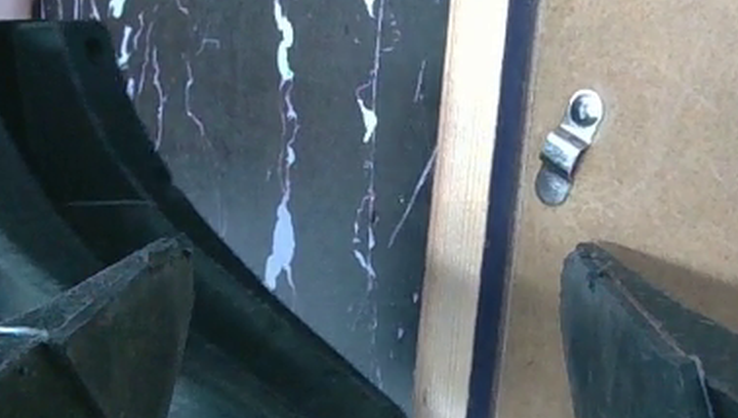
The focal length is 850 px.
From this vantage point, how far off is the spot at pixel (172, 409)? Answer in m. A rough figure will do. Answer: ~0.16 m.
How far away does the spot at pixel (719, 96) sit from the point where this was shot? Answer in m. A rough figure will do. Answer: ~0.13 m.
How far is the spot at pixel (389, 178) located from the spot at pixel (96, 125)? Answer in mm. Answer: ~69 mm.
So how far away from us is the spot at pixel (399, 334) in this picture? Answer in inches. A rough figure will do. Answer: ~8 in.
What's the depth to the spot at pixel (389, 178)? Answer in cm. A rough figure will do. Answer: ~21 cm.
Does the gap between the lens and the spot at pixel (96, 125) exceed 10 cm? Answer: Yes.
